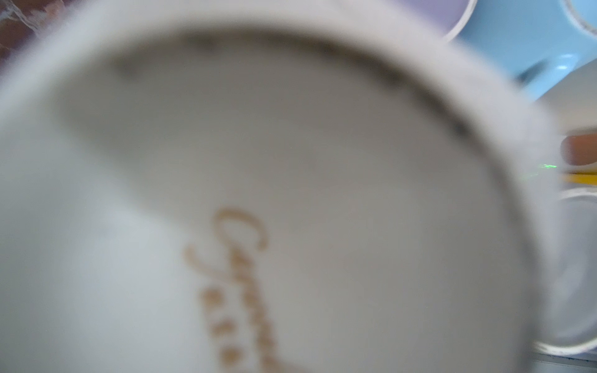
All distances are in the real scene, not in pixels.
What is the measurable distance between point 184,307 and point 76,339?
4.1cm

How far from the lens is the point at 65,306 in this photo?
0.261ft

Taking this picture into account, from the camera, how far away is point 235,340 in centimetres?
9.3

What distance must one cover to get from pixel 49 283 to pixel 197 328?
5.5cm

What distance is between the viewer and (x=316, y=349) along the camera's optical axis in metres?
0.063

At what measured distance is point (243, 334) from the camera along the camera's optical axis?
0.092 meters

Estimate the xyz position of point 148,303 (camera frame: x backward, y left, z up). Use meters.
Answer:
(-0.086, 0.061, -0.045)

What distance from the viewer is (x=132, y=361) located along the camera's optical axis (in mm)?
88

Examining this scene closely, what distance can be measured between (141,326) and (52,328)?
0.097 feet

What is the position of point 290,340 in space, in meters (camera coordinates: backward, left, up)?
(-0.066, 0.002, -0.046)

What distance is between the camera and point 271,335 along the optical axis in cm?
9.1

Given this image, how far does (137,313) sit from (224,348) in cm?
3.9

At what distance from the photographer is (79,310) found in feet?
0.267

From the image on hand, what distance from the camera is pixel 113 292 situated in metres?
0.083
